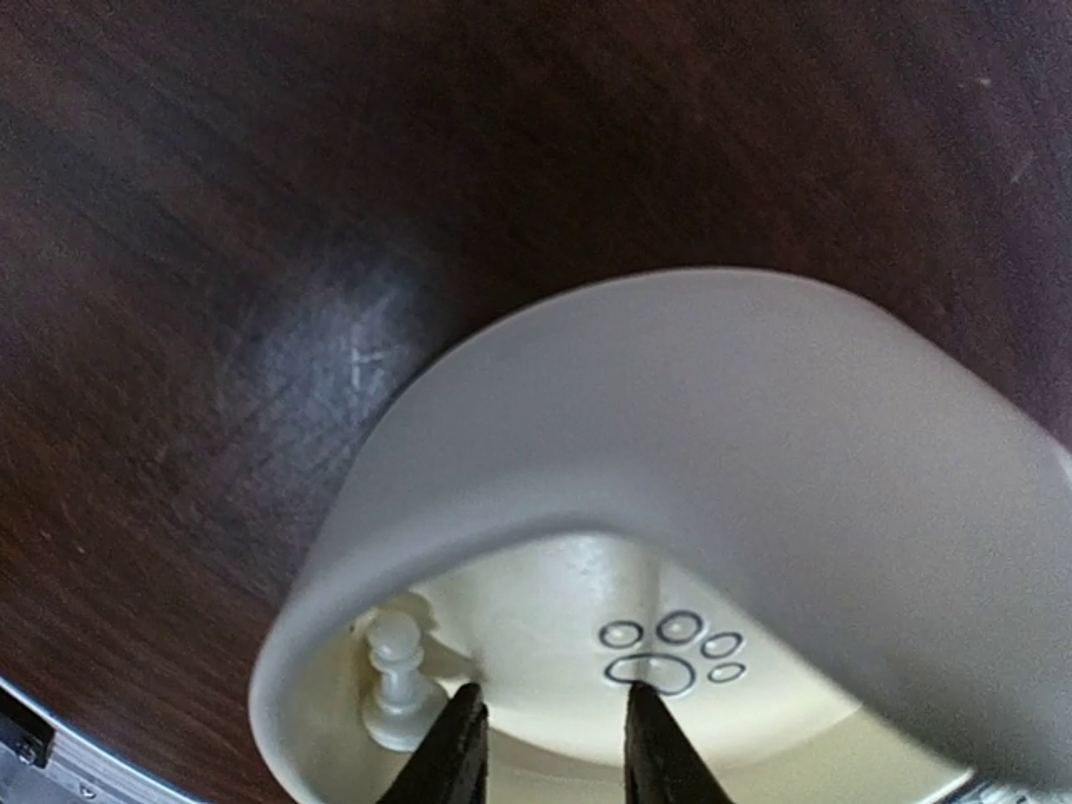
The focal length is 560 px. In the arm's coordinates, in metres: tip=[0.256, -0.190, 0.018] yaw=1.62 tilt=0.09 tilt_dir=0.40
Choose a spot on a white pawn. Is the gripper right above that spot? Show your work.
White pawn: at (404, 704)
Going straight down, the gripper lands at: (557, 695)
Gap right in the image: about -0.026 m
Gap up in the image: about 0.010 m
Image right, in the arm's axes = (cos(yaw), sin(yaw)) = (cos(1.62), sin(1.62)) = (-0.049, 0.999)
Image up, in the arm's axes = (-sin(yaw), cos(yaw)) = (-0.999, -0.049)
Move = gap right * image right + gap up * image up = -0.026 * (-0.049, 0.999) + 0.010 * (-0.999, -0.049) = (-0.009, -0.026) m
Goal = tip + move = (0.256, -0.190) + (-0.009, -0.026) = (0.247, -0.216) m
Length of the move = sqrt((-0.009)^2 + (-0.026)^2) = 0.028 m
Lined up (within 0.02 m)? 0.028 >= 0.02, so no
